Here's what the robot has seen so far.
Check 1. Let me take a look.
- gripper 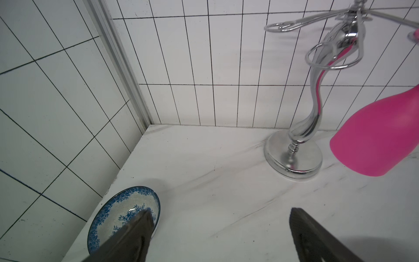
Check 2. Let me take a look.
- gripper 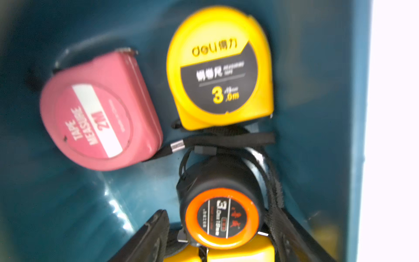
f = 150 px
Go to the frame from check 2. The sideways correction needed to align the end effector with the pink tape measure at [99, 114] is 6.0 cm left.
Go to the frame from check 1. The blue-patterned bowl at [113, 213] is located 32.5 cm from the end effector's fingertips.
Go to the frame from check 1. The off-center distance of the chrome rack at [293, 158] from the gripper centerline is 19.7 cm right.
